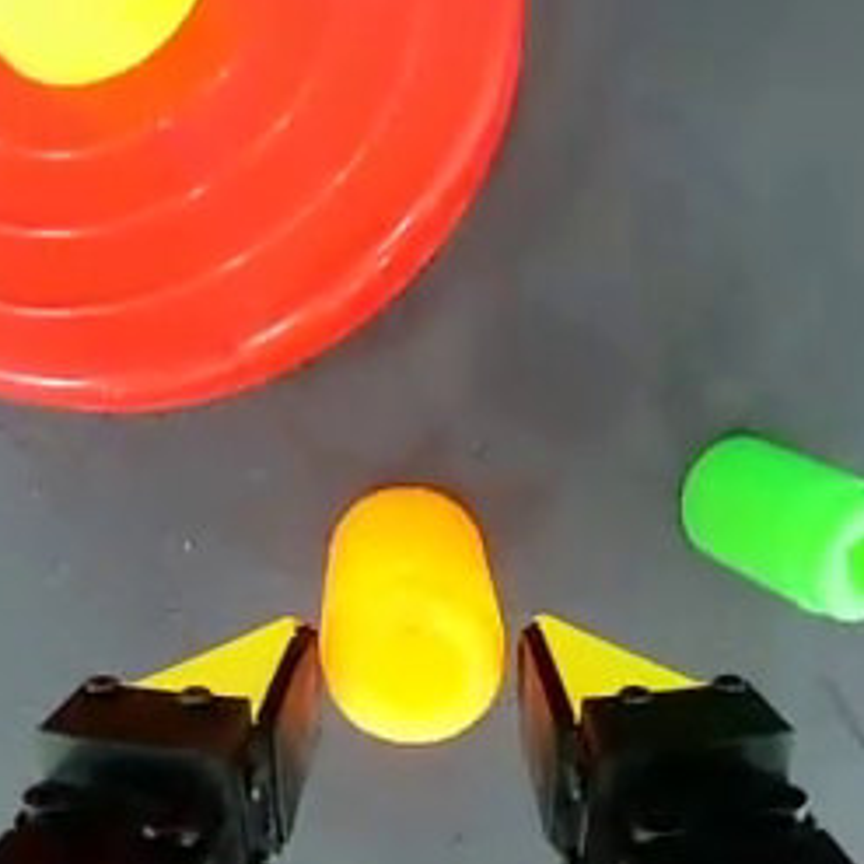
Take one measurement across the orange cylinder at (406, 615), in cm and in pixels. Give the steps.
Actual size: about 2.7 cm
Opposite edges: (323, 615), (501, 615)
Size in pixels = 501 - 323 = 178 px
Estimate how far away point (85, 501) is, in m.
0.15
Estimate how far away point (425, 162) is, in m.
0.13
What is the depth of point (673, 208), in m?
0.15
